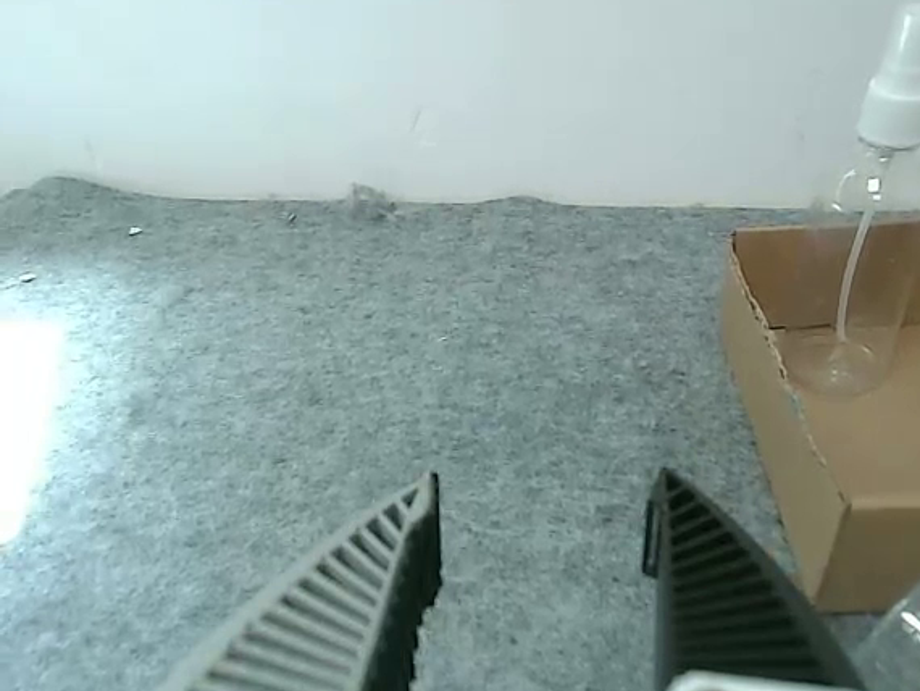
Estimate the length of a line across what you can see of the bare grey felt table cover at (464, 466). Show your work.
Actual span ≈ 36.4 cm
Opposite edges: (44, 466), (759, 466)
Apparent span = 759 − 44 = 715 px
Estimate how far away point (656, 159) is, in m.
0.553
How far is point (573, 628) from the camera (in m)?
0.293
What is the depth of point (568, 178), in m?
0.575
